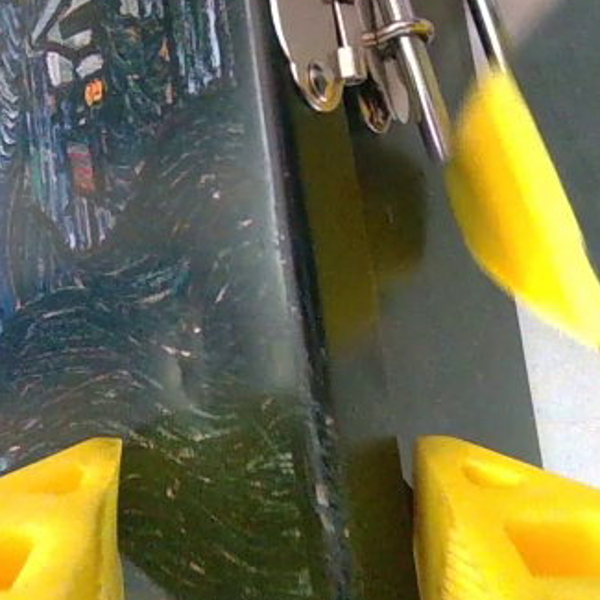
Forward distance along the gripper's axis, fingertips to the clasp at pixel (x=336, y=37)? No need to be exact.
Looks like 2 centimeters.
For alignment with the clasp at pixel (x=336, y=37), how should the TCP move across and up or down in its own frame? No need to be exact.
It's 1 centimeter right and 5 centimeters up.
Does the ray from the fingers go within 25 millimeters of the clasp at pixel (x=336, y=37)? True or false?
false
